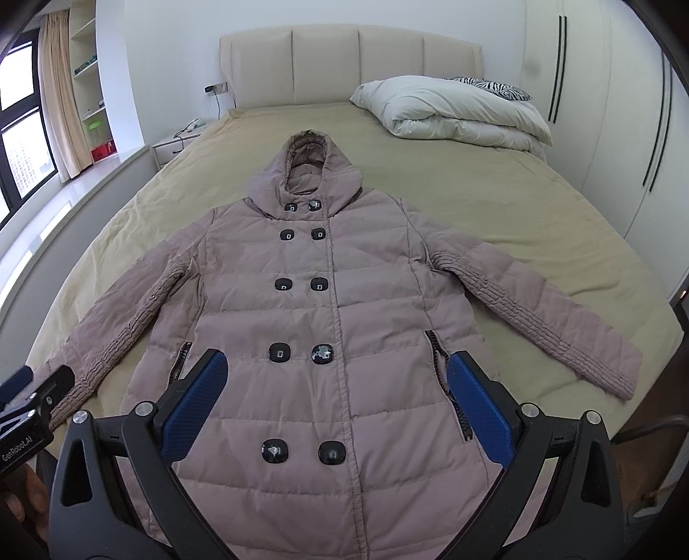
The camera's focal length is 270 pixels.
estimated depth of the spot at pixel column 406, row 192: 62.2cm
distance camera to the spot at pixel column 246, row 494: 18.7cm
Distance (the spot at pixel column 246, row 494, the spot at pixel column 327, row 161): 64.7cm
